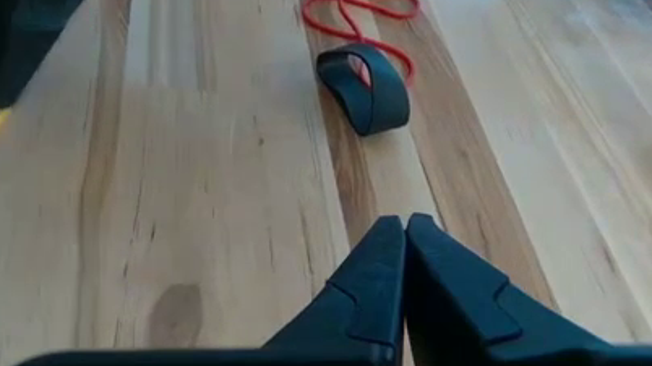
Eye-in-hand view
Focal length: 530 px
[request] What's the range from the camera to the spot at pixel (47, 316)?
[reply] About 6.7 inches
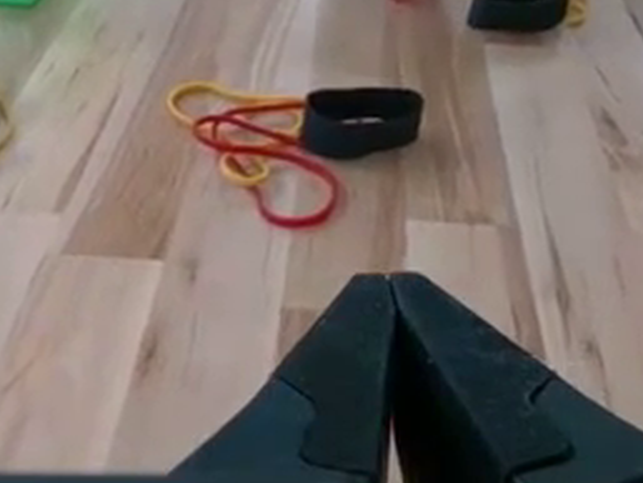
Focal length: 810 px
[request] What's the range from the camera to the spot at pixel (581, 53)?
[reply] About 16.3 inches
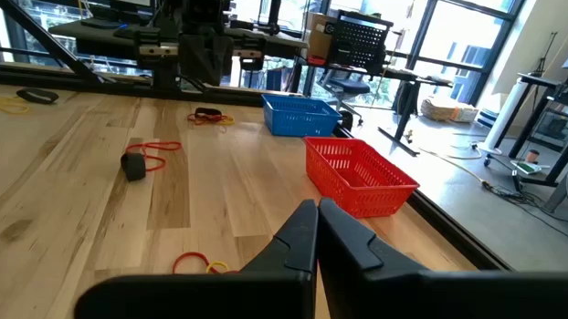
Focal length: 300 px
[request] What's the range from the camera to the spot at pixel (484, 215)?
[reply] About 85.7 inches
